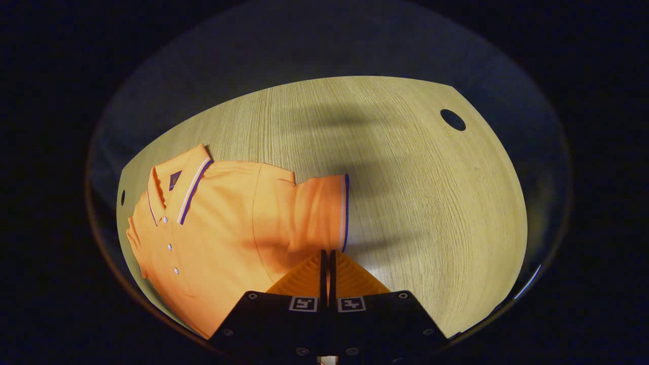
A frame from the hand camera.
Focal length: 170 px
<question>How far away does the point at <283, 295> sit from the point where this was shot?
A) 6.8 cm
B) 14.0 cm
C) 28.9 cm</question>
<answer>A) 6.8 cm</answer>
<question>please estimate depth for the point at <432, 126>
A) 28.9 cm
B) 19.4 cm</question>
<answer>B) 19.4 cm</answer>
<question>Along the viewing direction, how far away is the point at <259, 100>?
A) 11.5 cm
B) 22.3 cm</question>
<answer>B) 22.3 cm</answer>
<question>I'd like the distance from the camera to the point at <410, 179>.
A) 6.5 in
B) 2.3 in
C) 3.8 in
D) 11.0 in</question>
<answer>A) 6.5 in</answer>
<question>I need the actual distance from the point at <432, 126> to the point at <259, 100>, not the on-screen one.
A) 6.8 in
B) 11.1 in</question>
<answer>B) 11.1 in</answer>
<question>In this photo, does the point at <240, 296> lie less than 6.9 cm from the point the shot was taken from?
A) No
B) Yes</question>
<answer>A) No</answer>
